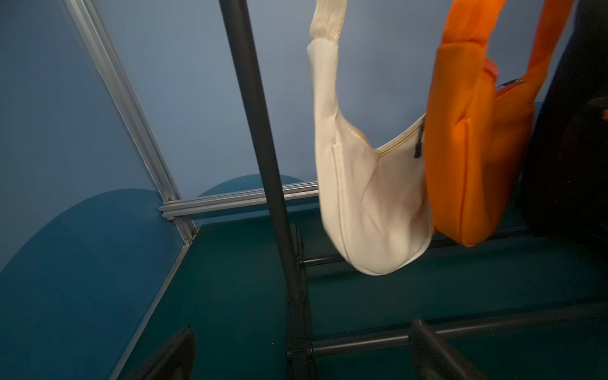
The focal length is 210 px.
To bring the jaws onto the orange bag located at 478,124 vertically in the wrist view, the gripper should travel 2.7 inches up.
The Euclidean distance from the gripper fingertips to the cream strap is 6.3 inches.
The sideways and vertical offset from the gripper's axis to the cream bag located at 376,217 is 3.2 inches right and 0.9 inches down.
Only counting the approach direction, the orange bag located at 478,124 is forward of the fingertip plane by 3.6 inches.
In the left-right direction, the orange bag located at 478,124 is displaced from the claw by 4.9 inches right.
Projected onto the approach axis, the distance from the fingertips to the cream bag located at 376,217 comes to 5.1 inches.
